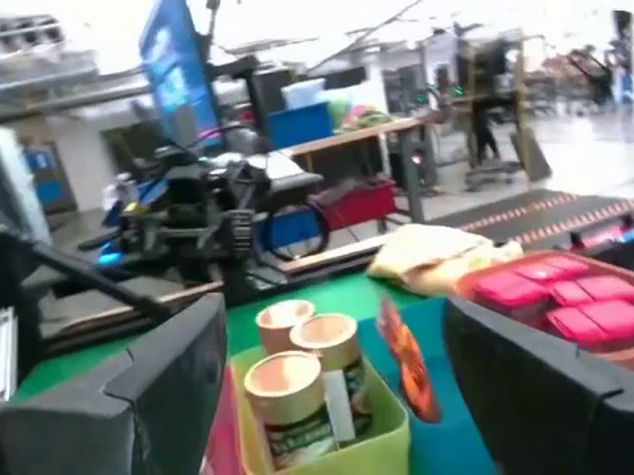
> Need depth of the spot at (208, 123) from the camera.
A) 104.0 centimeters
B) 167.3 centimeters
A)
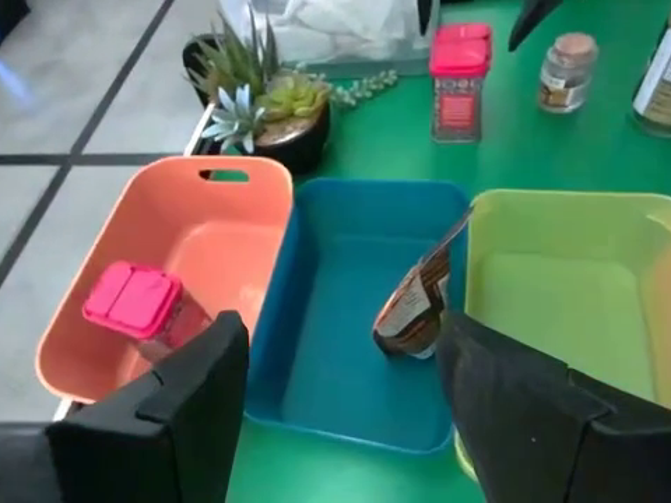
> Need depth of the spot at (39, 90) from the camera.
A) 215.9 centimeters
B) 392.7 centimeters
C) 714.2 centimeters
A)
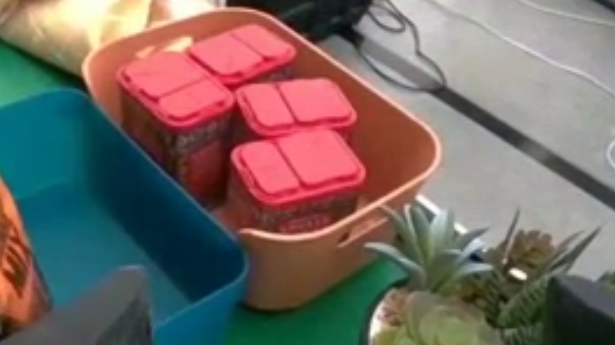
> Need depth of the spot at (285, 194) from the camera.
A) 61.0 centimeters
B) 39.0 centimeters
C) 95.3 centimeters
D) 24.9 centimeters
B)
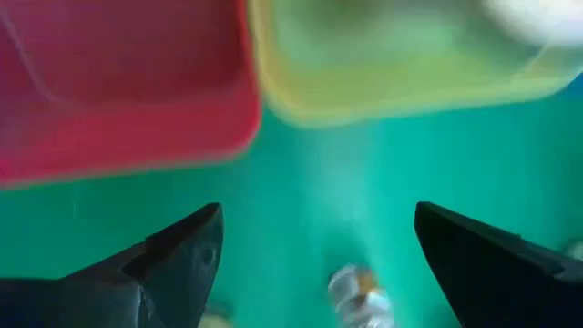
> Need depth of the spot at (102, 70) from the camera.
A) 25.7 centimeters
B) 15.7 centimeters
B)
